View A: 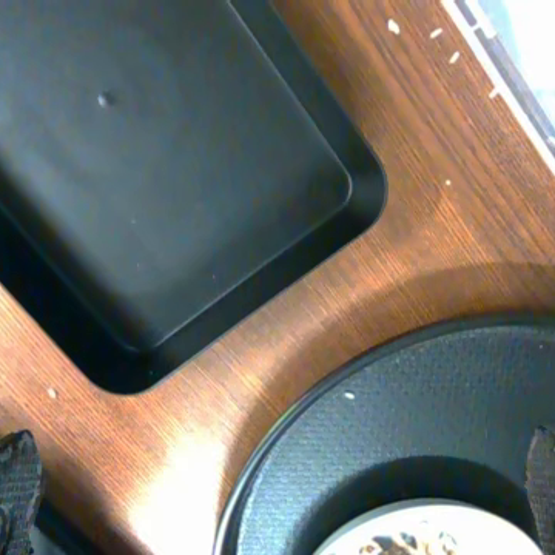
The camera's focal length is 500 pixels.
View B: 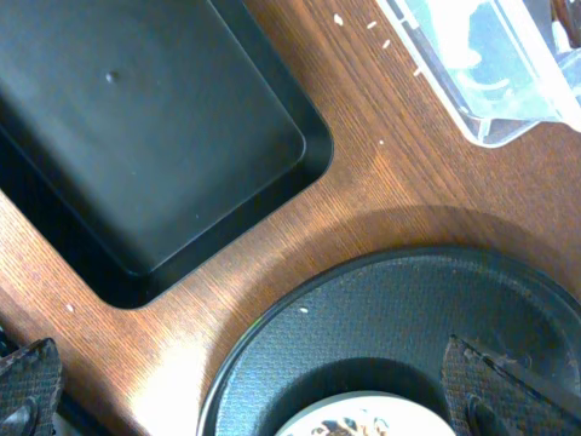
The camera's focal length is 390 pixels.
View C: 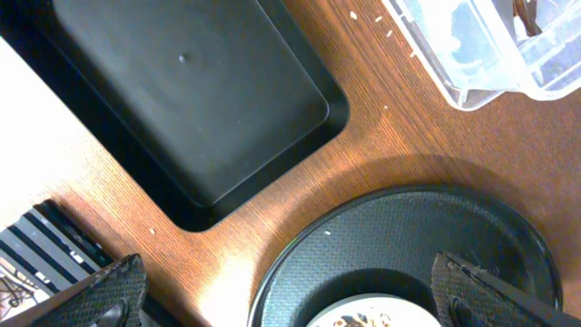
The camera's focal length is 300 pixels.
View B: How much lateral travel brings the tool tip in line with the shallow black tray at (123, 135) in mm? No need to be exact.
95 mm left
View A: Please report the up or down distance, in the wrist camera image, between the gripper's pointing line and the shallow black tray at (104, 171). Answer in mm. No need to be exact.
3 mm up
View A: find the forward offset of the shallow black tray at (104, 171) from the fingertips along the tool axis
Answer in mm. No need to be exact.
208 mm
